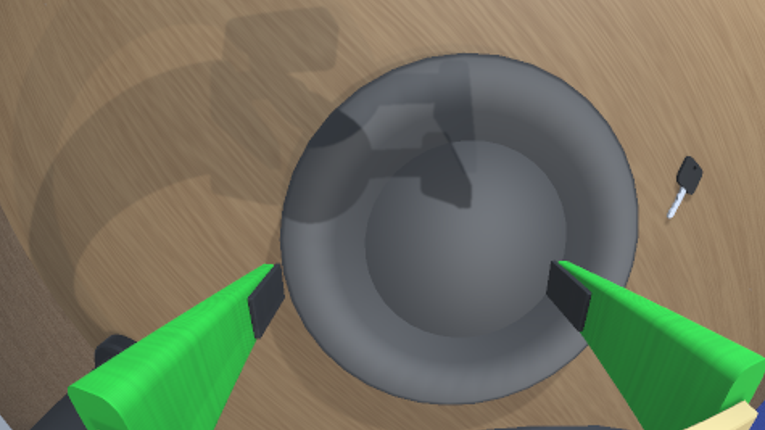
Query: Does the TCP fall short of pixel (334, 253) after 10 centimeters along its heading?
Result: no
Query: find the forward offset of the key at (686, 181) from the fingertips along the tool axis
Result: In the gripper's forward direction, the gap from the tips to the key at (686, 181) measures 8.6 centimeters.
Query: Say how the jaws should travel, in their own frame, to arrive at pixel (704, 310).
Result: The TCP reaches pixel (704, 310) after a tool-frame translation of 29.2 centimeters right, 9.0 centimeters down and 8.7 centimeters forward.
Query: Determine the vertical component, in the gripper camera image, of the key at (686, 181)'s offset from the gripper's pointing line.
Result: Seen from the wrist camera, the key at (686, 181) sits off the gripper axis vertically, at 3.3 centimeters up.
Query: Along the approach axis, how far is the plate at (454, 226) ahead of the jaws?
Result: Along the gripper's pointing direction, the plate at (454, 226) lies ahead of the fingertips by 8.8 centimeters.
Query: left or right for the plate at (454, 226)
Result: From the hand's current position, the plate at (454, 226) is to the right.
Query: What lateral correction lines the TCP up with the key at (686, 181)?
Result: The lateral shift required before the jaws line up with the key at (686, 181) is 22.1 centimeters right.
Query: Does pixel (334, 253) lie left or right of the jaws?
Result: Relative to the end effector, pixel (334, 253) falls on the left.
